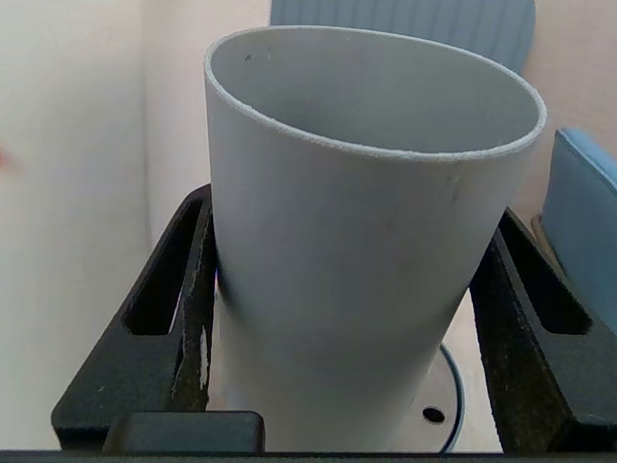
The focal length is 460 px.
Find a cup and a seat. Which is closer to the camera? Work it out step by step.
Cup: at (376, 126), depth ≈ 13.4 cm
Seat: at (606, 233), depth ≈ 59.2 cm
Comparison: 13.4 < 59.2
Closer: cup
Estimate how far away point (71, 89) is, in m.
0.131
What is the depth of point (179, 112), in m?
0.161
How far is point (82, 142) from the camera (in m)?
0.138
